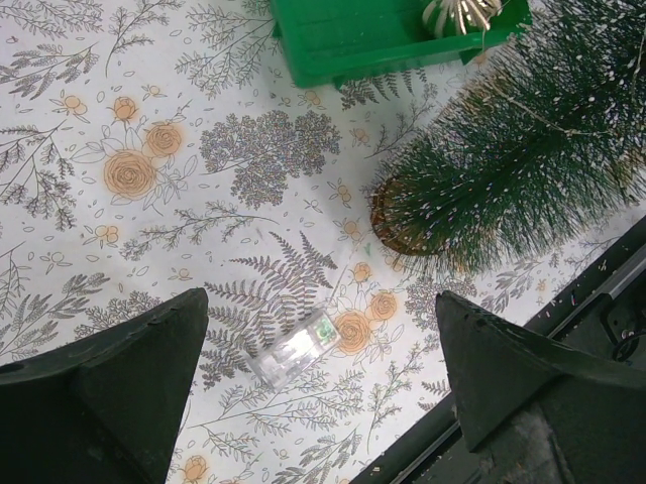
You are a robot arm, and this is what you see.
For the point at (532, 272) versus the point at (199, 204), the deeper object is the point at (532, 272).
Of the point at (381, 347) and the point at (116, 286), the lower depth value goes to the point at (116, 286).
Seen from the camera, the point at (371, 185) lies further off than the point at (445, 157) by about 14 cm.
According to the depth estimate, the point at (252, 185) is 35 cm from the camera.
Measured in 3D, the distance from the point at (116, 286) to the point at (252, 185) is 14 cm.
